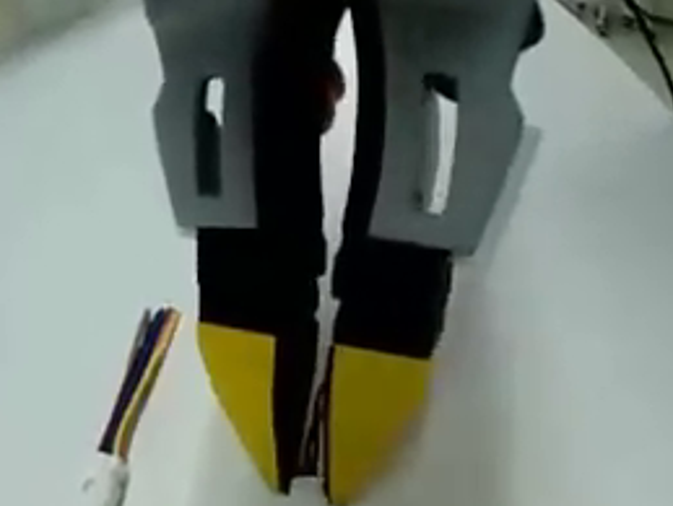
Query: Check whether the spot at pixel (484,502) lies at a greater depth than the spot at pixel (411,63). Answer yes or no.
Result: Yes.
Query: The spot at pixel (419,364) is how far from the camera? Report lengths in inches.
Result: Approximately 4.3 in.
Query: Need depth of the spot at pixel (16,94) from the camera. Report lengths in inches.
Result: 16.5 in.
Query: In this picture, how far from the camera is the spot at pixel (544,470)? Report lengths in inches.
Result: 5.3 in or so.
Query: The spot at pixel (6,310) farther than the spot at pixel (198,14) by? Report lengths in inches.
Result: About 3.8 in.
Query: how far apart the spot at pixel (6,310) and the spot at pixel (198,14)
Report lengths in inches.
Result: Estimated: 6.5 in.
